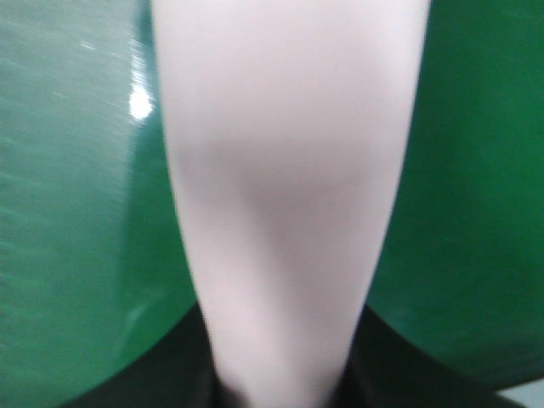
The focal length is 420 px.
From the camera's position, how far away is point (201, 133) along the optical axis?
0.081 meters

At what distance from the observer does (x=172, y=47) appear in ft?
0.298

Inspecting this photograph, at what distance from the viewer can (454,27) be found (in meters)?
0.230

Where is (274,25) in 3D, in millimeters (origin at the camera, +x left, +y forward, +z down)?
(0, 68, -26)

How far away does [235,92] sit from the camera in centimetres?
7.4

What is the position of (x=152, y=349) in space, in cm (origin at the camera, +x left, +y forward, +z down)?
(2.2, 8.0, 3.0)

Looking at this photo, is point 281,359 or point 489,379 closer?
point 281,359

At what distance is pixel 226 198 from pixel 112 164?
0.176 m

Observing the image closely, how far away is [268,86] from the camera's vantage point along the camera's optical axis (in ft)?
0.240

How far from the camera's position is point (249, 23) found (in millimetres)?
68

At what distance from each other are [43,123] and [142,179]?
0.059 metres

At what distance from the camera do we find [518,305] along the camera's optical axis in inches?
10.46

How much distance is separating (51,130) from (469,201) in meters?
0.240

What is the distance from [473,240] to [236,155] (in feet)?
0.733

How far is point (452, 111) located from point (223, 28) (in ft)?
0.664

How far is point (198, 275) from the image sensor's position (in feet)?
0.276

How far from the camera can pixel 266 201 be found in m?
0.077

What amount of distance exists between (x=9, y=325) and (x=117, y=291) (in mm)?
67

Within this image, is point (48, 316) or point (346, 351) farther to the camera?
point (48, 316)

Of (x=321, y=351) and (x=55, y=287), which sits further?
(x=55, y=287)

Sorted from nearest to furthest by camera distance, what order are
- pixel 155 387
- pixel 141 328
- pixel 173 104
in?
pixel 155 387 → pixel 173 104 → pixel 141 328

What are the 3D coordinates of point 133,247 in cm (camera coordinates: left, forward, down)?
(8.0, 24.5, 3.4)

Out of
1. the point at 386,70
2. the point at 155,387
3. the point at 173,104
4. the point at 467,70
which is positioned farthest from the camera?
the point at 467,70
